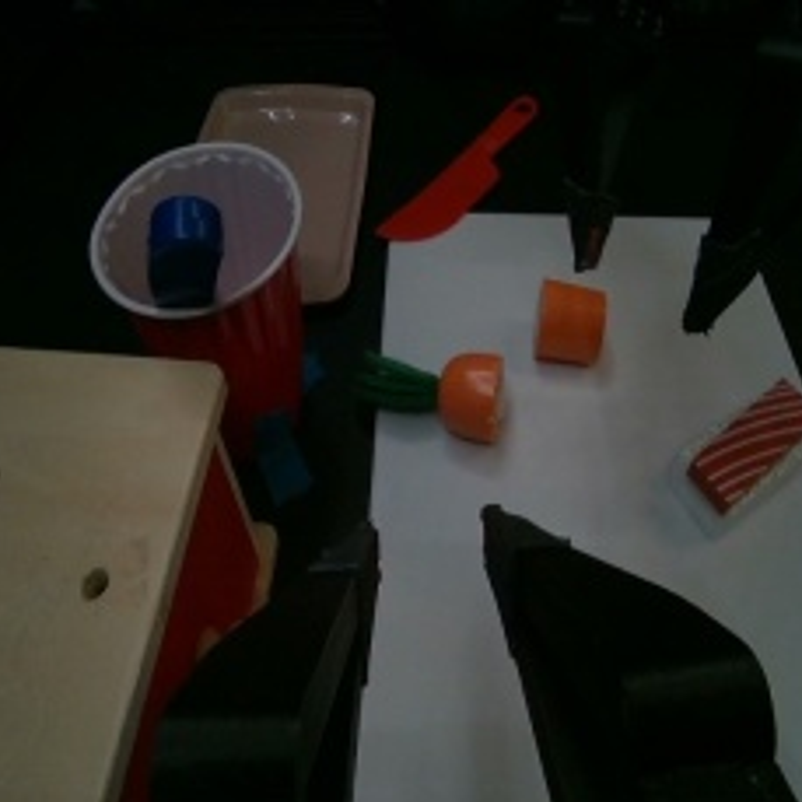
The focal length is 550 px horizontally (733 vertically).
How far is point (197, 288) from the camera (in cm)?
21.3
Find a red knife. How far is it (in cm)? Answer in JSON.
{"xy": [474, 173], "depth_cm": 44.5}
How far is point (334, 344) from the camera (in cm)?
36.4
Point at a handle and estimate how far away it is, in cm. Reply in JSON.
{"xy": [520, 113], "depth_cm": 48.1}
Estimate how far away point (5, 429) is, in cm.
19.8
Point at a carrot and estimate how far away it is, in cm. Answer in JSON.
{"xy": [572, 316], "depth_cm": 33.3}
